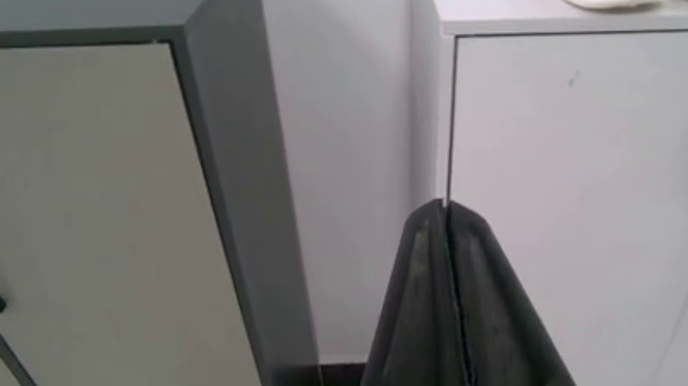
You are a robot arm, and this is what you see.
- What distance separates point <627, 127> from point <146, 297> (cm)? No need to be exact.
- 40 cm.
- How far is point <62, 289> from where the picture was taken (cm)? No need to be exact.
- 48 cm.
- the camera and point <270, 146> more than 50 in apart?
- No.
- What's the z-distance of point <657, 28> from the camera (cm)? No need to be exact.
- 35 cm.
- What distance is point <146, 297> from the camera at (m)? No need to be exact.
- 0.48 m.
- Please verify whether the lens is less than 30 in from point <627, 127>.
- Yes.
